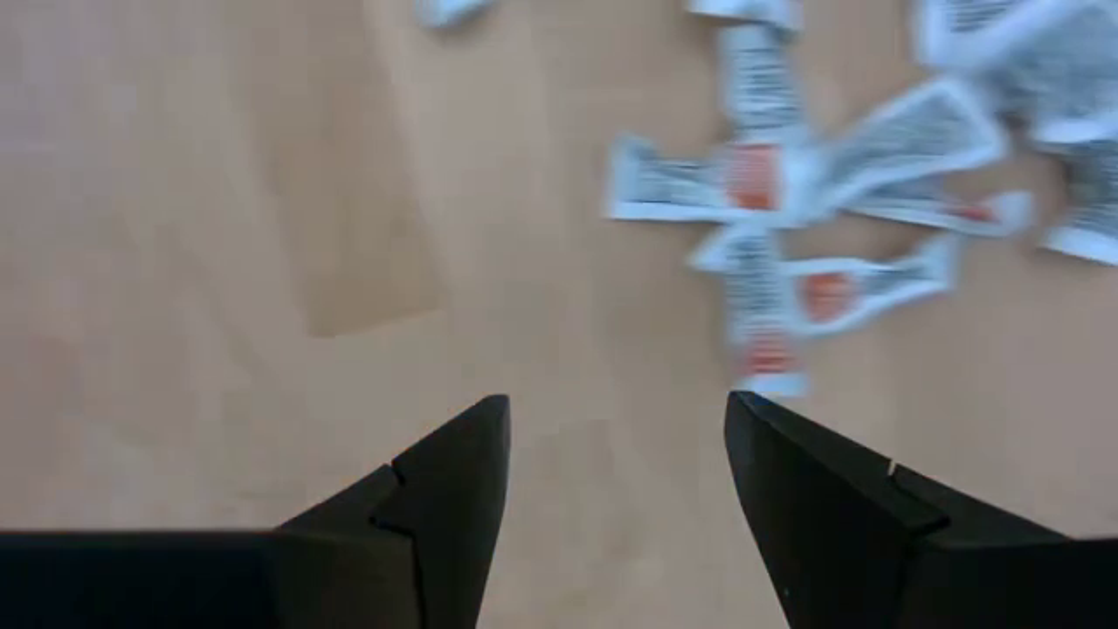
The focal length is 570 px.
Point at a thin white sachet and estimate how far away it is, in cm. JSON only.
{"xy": [914, 201], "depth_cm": 18.4}
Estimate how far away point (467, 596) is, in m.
0.077
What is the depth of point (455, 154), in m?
0.181
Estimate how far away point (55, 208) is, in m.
0.179
